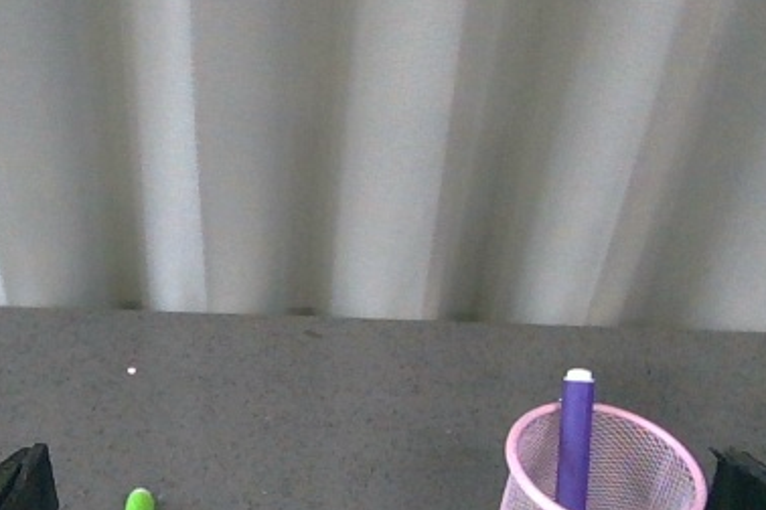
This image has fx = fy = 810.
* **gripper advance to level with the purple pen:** 9.5 inches
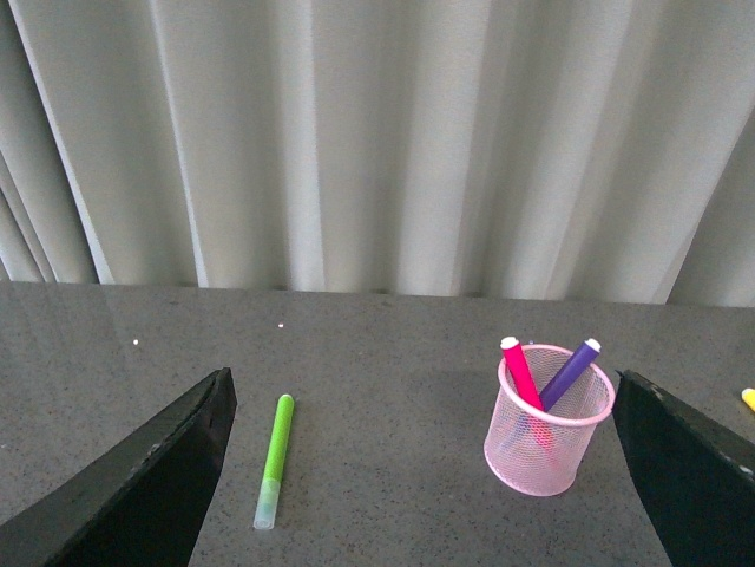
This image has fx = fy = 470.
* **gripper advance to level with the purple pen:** 8.0 inches
